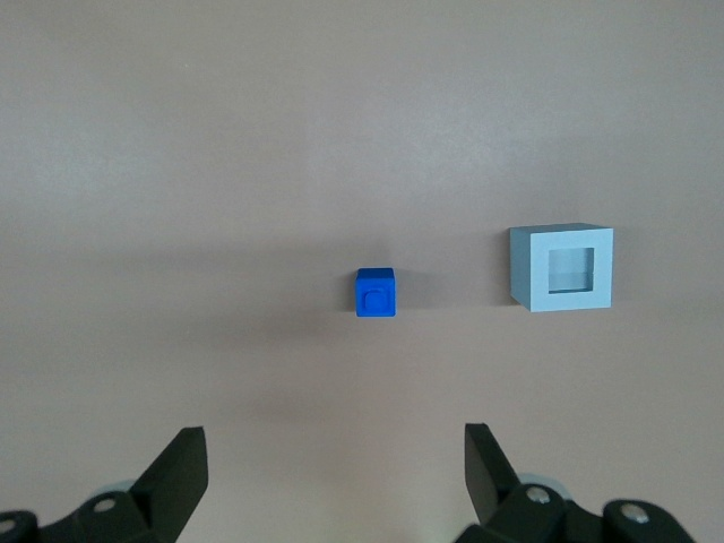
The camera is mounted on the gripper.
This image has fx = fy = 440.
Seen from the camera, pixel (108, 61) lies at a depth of 21.0 inches.
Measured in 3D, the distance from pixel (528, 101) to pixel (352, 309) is 13.4 inches.
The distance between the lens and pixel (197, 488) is 5.1 inches.
